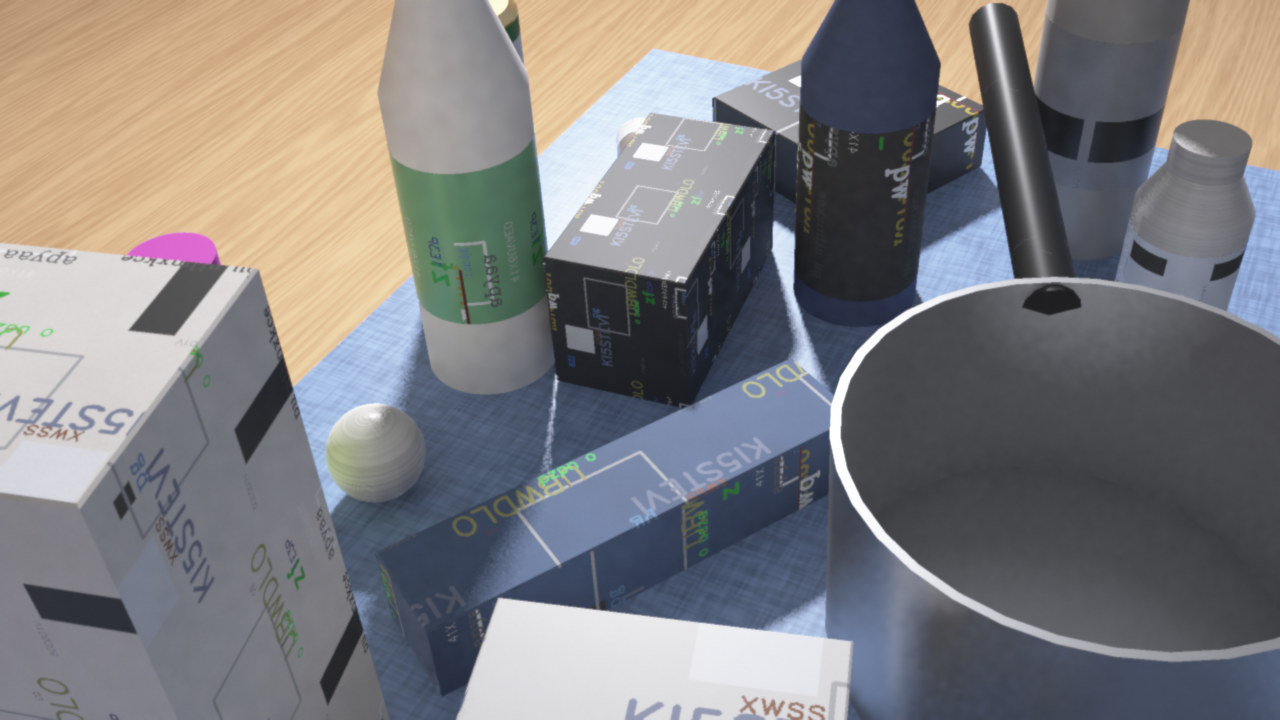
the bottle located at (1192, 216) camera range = 52 cm
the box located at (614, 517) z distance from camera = 47 cm
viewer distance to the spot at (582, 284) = 54 cm
